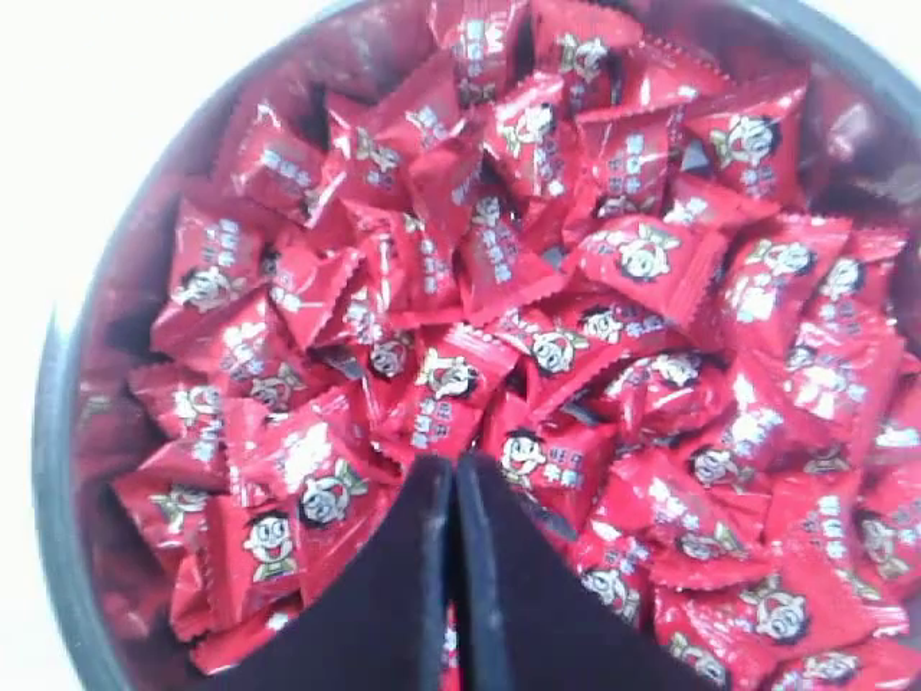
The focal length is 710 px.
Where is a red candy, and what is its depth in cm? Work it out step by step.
Position in the image: (746, 125)
Endpoints: (741, 192), (747, 84)
Size in pixels = sqrt((747 - 741)^2 + (192 - 84)^2) = 108 px
Real size ≈ 2.8 cm
Depth = focal length * real size / size in pixels = 710 * 2.8 / 108 = 18.4 cm
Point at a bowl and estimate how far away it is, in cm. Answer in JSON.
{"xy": [861, 125], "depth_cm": 18.0}
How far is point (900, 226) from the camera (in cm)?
18.1
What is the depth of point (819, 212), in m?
0.200
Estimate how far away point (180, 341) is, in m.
0.187
